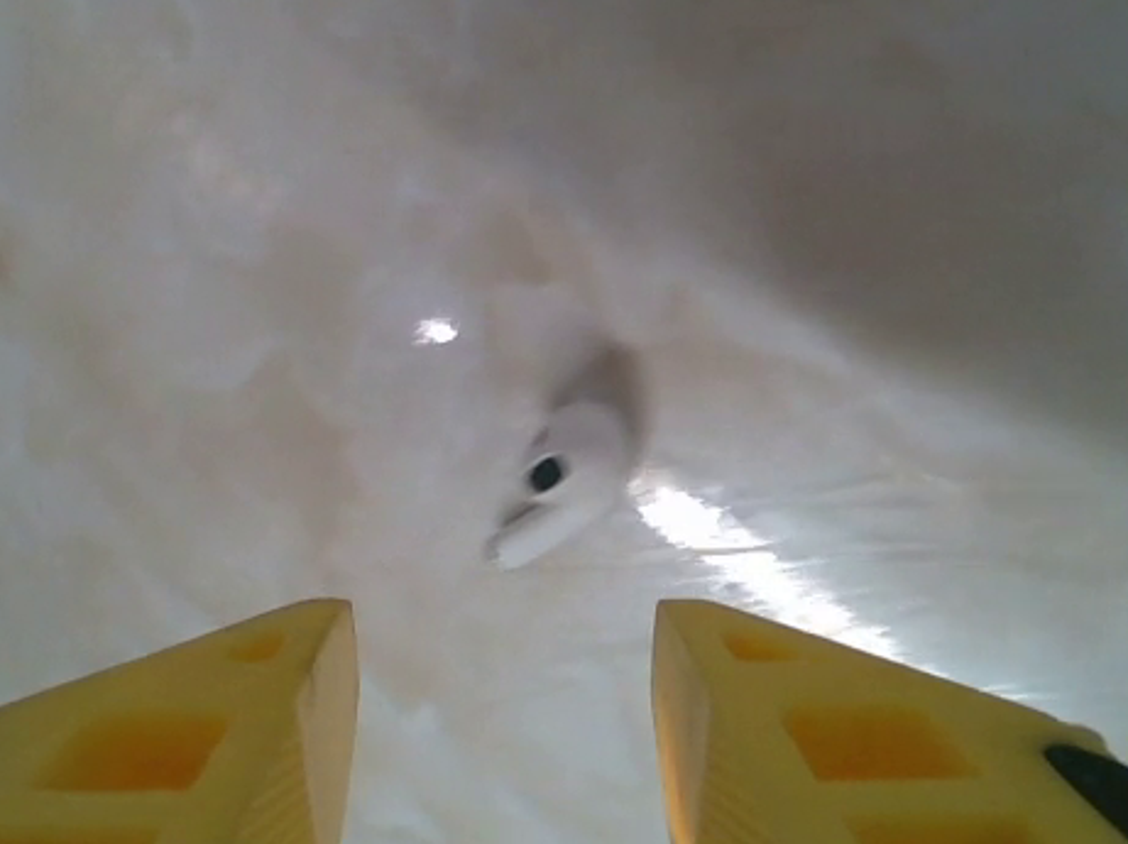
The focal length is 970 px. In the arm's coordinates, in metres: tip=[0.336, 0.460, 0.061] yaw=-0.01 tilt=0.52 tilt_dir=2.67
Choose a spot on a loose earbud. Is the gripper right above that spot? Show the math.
Loose earbud: at (561, 480)
Spot straight below the gripper: (656, 467)
Error right in the picture: about -0.010 m
Error up in the picture: about -0.001 m
Picture right, in the arm's axes = (cos(yaw), sin(yaw)) = (cos(-0.01), sin(-0.01)) = (1.000, -0.010)
Picture up, in the arm's axes = (-sin(yaw), cos(yaw)) = (0.010, 1.000)
Move = error right * picture right + error up * picture up = -0.010 * (1.000, -0.010) + (-0.001) * (0.010, 1.000) = (-0.010, -0.001) m
Target = tip + move = (0.336, 0.460) + (-0.010, -0.001) = (0.326, 0.459) m
Length of the move = sqrt((-0.010)^2 + (-0.001)^2) = 0.010 m
Lined up (within 0.02 m)? 0.010 < 0.02, so yes
